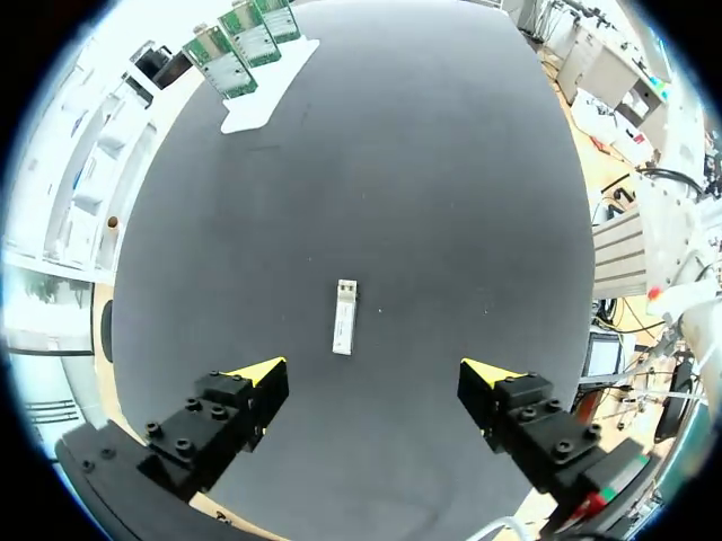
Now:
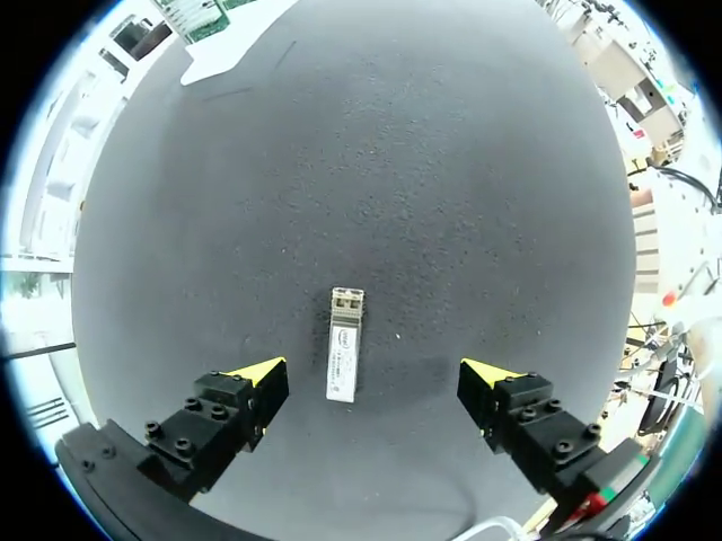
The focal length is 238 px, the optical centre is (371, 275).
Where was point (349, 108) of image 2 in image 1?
[349, 166]
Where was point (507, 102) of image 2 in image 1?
[461, 146]
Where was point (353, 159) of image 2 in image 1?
[352, 201]
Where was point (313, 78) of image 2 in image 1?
[324, 141]
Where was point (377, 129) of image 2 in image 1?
[366, 180]
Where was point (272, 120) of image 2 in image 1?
[299, 173]
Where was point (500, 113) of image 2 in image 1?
[454, 156]
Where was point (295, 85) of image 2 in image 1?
[312, 146]
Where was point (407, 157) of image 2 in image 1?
[385, 198]
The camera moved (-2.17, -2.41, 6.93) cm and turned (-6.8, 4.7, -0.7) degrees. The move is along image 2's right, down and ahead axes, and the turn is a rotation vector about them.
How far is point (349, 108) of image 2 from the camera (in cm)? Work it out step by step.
Match in image 1: (349, 166)
Lens distortion: too large to triangulate
Depth by eye: about 11.4 cm
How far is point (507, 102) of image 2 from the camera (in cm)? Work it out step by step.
Match in image 1: (461, 146)
Lens distortion: too large to triangulate
Depth by eye: about 11.0 cm
